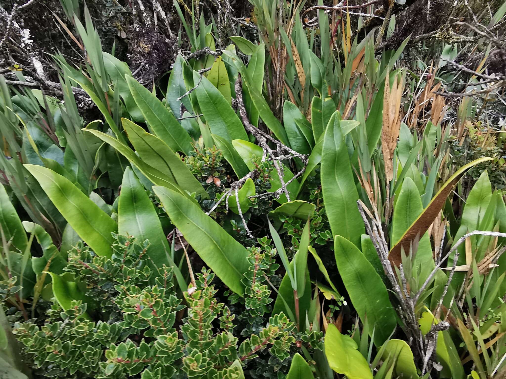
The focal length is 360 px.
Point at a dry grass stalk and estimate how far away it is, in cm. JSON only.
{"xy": [391, 129], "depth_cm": 61.7}
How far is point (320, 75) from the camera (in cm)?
83.8
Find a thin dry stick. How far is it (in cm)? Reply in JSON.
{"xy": [267, 149], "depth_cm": 66.9}
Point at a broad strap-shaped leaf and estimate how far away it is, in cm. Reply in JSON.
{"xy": [340, 185], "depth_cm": 59.8}
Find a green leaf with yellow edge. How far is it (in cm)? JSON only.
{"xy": [206, 238], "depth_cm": 54.3}
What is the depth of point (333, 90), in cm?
86.3
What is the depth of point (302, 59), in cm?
91.5
